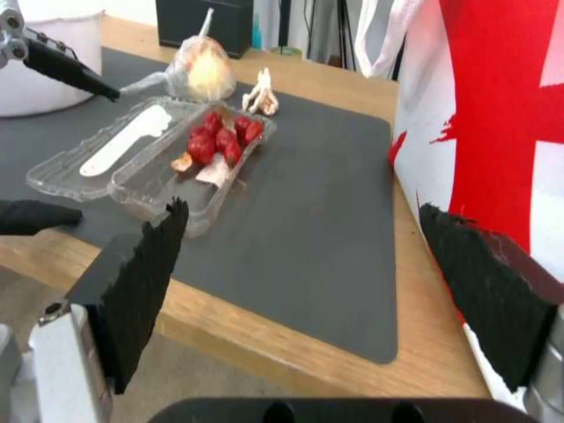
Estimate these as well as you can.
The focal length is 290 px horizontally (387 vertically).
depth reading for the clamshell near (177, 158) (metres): 0.353
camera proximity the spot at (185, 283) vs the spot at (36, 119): spot at (185, 283)
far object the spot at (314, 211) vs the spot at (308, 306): spot at (314, 211)
